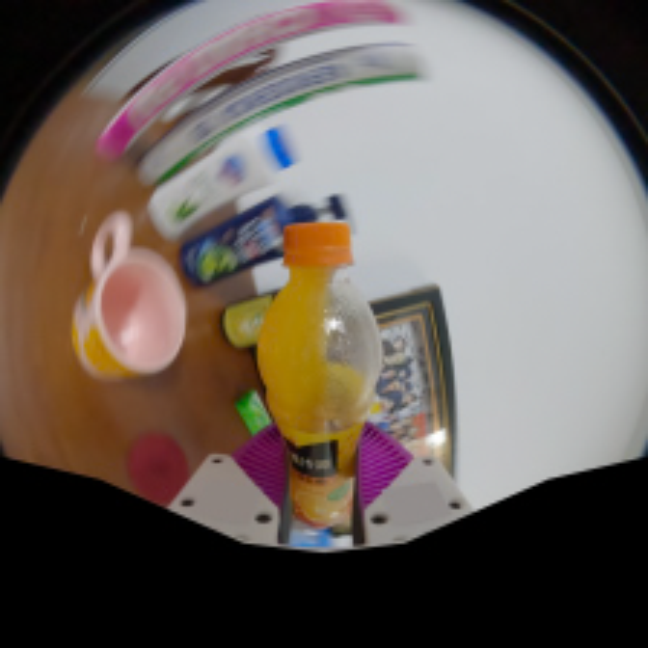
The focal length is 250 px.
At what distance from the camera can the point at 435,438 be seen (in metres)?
0.46

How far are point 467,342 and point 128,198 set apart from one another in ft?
2.08

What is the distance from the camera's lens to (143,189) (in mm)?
247

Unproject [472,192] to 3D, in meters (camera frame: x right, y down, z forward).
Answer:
(0.306, -0.270, 0.404)

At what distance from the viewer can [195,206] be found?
26.7 centimetres

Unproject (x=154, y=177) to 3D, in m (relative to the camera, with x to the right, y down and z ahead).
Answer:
(-0.246, -0.208, 0.252)

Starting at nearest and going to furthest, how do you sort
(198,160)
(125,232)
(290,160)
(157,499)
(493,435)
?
(125,232), (157,499), (290,160), (198,160), (493,435)

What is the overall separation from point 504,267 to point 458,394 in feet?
0.95

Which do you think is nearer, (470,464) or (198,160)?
(198,160)

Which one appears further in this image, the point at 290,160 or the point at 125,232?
the point at 290,160

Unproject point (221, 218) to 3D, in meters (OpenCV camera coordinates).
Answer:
(-0.212, -0.211, 0.451)

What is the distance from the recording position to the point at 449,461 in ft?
1.46

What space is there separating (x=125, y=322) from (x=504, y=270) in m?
0.62

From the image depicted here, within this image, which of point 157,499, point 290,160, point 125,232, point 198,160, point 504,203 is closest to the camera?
point 125,232

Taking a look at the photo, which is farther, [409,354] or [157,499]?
[409,354]

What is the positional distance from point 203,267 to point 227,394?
195mm

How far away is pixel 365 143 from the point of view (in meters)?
0.43

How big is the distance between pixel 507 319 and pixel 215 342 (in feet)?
1.85

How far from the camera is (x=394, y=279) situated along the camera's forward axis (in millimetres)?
471

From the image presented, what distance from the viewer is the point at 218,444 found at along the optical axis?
0.31 meters

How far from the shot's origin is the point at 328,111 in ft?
1.40

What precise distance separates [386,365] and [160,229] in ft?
1.43

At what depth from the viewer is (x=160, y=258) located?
286mm
